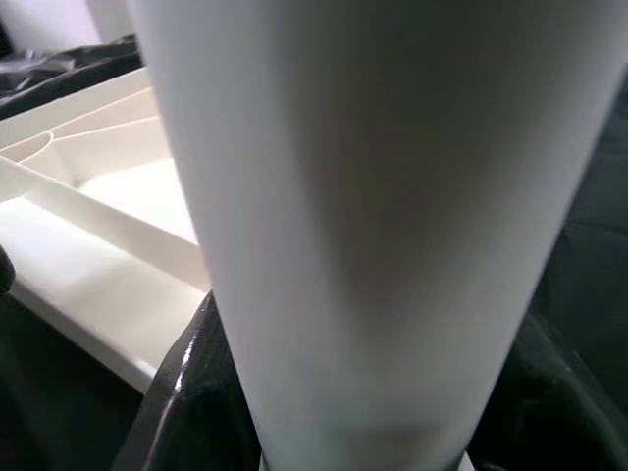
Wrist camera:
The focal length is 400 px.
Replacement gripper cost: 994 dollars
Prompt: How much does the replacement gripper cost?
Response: 994 dollars

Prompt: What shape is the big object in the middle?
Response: It is a tapered cylinder, narrower toward the bottom of the photo.

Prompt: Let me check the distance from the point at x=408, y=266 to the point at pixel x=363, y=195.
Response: 0.012 m

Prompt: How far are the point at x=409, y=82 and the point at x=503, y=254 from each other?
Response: 0.028 m

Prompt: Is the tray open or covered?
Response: The tray is open.

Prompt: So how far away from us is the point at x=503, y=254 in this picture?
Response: 0.054 m

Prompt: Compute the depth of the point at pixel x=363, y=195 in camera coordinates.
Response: 0.047 m

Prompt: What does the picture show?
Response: A pale, cup-like object fills the middle of a close-up view between dark gripper fingers, with a white divided tray behind it on a dark surface.

